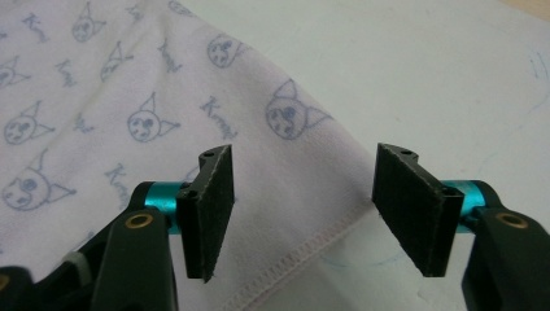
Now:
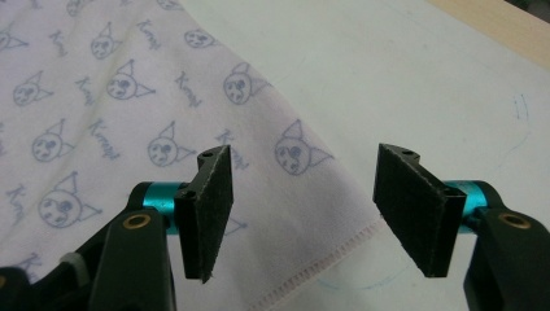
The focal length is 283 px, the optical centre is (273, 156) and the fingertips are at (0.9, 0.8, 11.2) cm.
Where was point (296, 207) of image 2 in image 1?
[293, 175]
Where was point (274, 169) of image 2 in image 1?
[265, 134]
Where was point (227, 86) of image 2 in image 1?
[211, 48]
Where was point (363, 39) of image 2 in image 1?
[361, 8]
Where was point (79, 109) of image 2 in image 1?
[57, 91]
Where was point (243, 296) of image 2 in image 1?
[234, 276]
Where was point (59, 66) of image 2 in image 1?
[37, 51]
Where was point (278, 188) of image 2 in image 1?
[271, 156]
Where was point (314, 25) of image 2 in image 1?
out of view
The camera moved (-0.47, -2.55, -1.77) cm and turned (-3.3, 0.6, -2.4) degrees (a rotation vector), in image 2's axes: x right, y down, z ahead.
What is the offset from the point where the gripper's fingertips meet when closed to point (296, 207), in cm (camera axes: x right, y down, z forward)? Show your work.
In image 1: (293, 175)
Lens distortion: small
Without the rotation = (293, 175) rotated by (3.3, -0.6, 2.4) degrees = (290, 159)
Parallax in y = 159 − 207 = -48 px
Pixels from centre = 159 − 156 = 3 px
Depth = (focal length × move down − pixels from centre × move ahead) / parallax = (283 × (-2.55) − 3 × (-1.77)) / (-48) = (-721.65 − (-5.31)) / (-48) = -716.34 / (-48) = 14.9 cm
Right of the camera = (x − centre x) × depth / focal length = (296 − 273) × 14.9 / 283 = 1.2 cm
Down from the camera = (y − centre y) × depth / focal length = (207 − 156) × 14.9 / 283 = 2.7 cm
Offset = (right, down, depth) − fingertips = (1.2, 2.7, 14.9) − (0.9, 0.8, 11.2) = (0.3, 1.9, 3.7) cm
Is that point where the fingertips would close? no
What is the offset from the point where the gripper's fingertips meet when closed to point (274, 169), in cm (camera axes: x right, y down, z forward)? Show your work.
In image 1: (265, 134)
Lens distortion: small
Without the rotation = (265, 134) rotated by (3.3, -0.6, 2.4) degrees = (263, 117)
Parallax in y = 117 − 169 = -52 px
Pixels from centre = 117 − 156 = -39 px
Depth = (focal length × move down − pixels from centre × move ahead) / parallax = (283 × (-2.55) − (-39) × (-1.77)) / (-52) = (-721.65 − 69.03) / (-52) = -790.68 / (-52) = 15.2 cm
Right of the camera = (x − centre x) × depth / focal length = (274 − 273) × 15.2 / 283 = 0.1 cm
Down from the camera = (y − centre y) × depth / focal length = (169 − 156) × 15.2 / 283 = 0.7 cm
Offset = (right, down, depth) − fingertips = (0.1, 0.7, 15.2) − (0.9, 0.8, 11.2) = (-0.8, -0.1, 4.0) cm
Is that point where the fingertips would close? no
